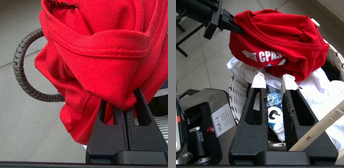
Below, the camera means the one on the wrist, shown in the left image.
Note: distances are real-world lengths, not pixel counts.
Pixel (13, 83) and pixel (1, 51): distance?
Pixel (1, 51) lies at a distance from pixel (13, 83) of about 13.4 cm.
Depth to pixel (22, 27), please.
Pixel (22, 27) has a depth from the camera of 63.2 cm.
How far from the camera would you say pixel (16, 59) is?
From the viewpoint of this photo, pixel (16, 59) is 21.2 cm away.
Guess how far pixel (1, 51) is from the lens.
In camera coordinates, pixel (1, 51) has a depth of 65.8 cm.
